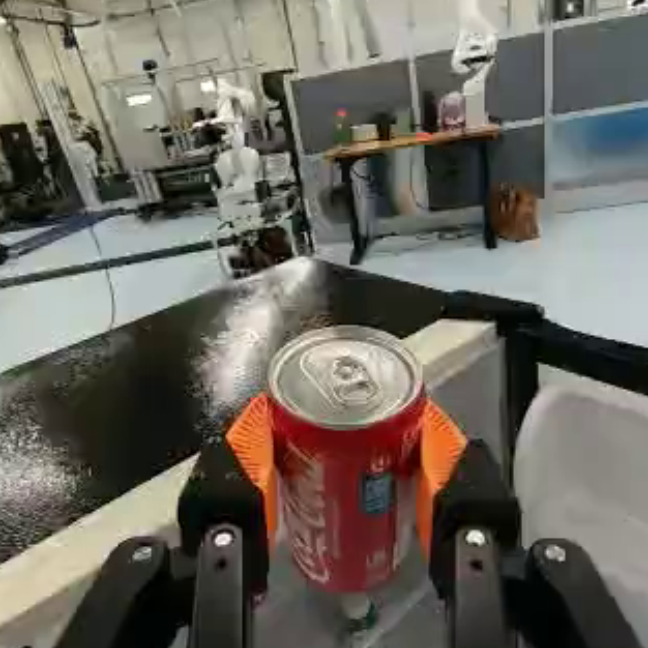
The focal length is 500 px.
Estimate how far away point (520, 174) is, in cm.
353.3
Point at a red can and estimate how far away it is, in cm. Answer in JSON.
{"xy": [344, 381], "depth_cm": 17.0}
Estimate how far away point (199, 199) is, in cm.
575.1
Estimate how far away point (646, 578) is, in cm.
44.1
